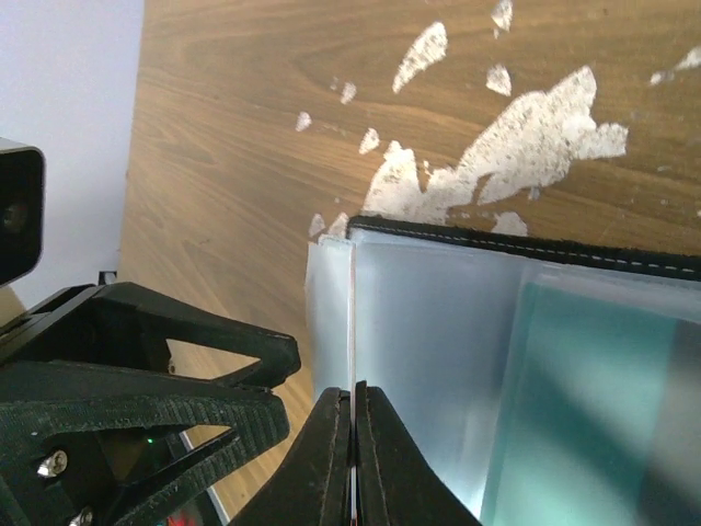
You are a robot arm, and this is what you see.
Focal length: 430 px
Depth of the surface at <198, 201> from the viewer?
Around 30.8 centimetres.
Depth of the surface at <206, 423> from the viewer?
Around 12.2 centimetres.
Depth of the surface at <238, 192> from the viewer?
Around 25.9 centimetres.
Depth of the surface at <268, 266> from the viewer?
Around 22.9 centimetres.
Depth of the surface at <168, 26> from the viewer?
Around 37.3 centimetres.
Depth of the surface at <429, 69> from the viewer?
Around 14.6 centimetres.
